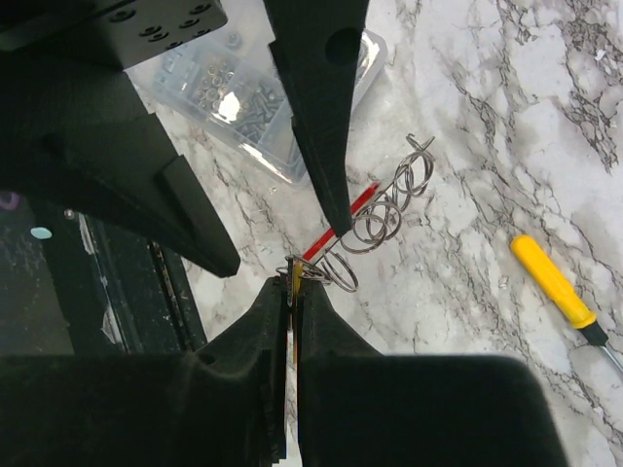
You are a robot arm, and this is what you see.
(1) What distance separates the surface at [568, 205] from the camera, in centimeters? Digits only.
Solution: 30.1
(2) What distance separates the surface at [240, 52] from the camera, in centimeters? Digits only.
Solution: 35.4
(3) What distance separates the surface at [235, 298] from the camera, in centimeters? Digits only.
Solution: 36.7
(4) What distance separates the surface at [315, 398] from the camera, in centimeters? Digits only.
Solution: 3.3
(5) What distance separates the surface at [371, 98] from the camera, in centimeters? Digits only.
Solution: 33.3
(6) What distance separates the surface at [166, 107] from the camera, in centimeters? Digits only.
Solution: 37.8
